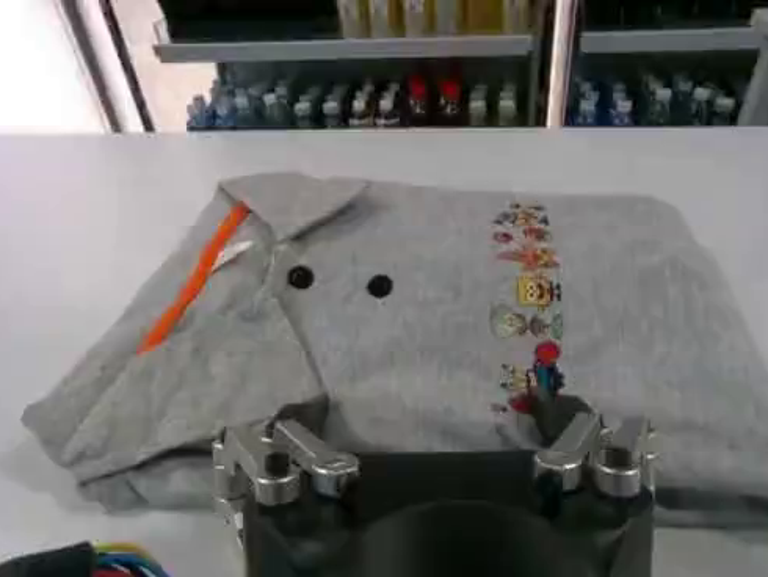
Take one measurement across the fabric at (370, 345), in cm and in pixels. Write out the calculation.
True span ≈ 32.2 cm
Endpoints: (103, 338), (759, 357)
Span in pixels = √((759 - 103)² + (357 - 338)²) = 656 px
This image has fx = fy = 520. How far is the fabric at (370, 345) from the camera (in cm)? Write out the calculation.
Depth = focal length × true span / span in pixels = 520 × 32.2 / 656 = 25.5 cm
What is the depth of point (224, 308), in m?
0.26
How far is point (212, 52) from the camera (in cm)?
120.4
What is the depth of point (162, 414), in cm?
21.7
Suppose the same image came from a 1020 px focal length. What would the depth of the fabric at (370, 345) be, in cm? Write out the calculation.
Depth = focal length × true span / span in pixels = 1020 × 32.2 / 656 = 50.1 cm
